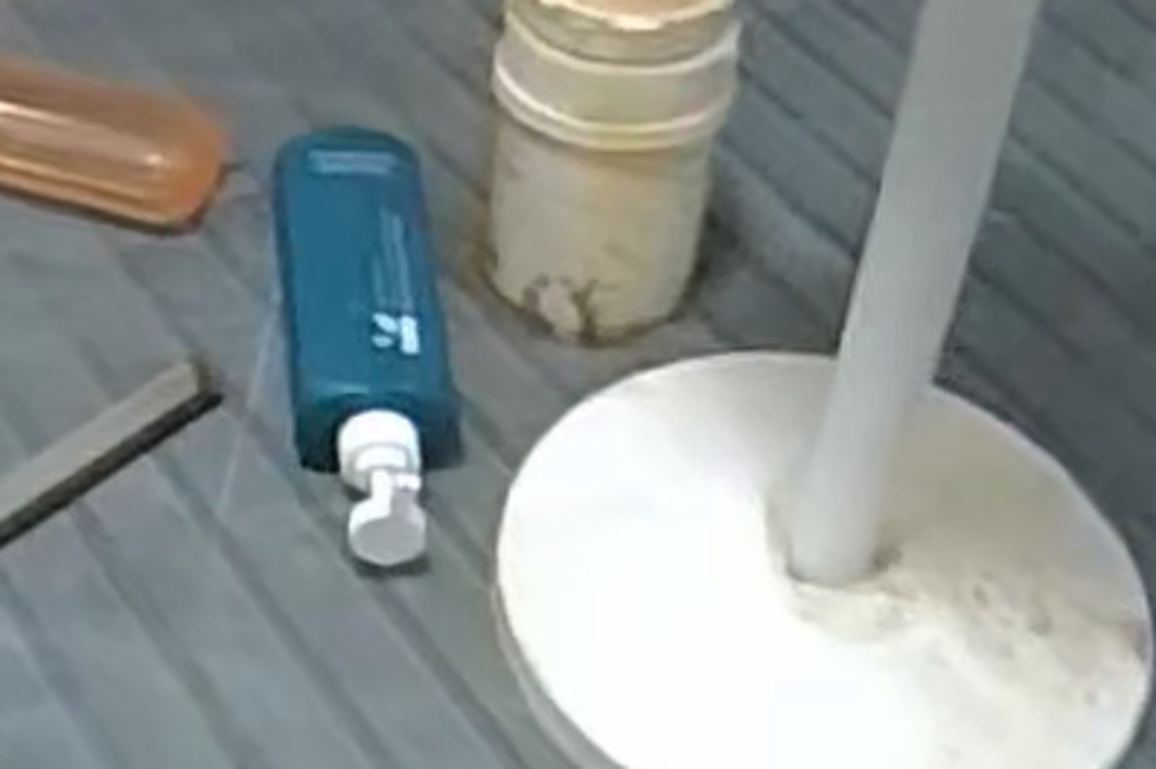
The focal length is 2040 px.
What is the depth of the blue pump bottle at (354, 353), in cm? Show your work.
Edges: (340, 128), (396, 575)
True size ≈ 21.7 cm
Size in pixels = √((396 − 340)² + (575 − 128)²) = 450 px
Distance from the camera = focal length × true size / size in pixels = 2040 × 21.7 / 450 = 98.4 cm
